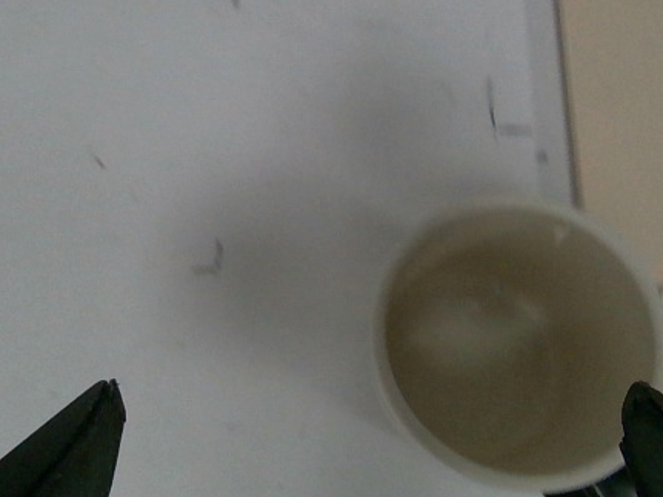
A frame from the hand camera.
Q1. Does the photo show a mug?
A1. yep

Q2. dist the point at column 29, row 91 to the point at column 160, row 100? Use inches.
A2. ~2.8 inches

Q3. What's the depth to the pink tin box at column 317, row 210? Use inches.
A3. not found

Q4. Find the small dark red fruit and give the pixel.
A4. not in view

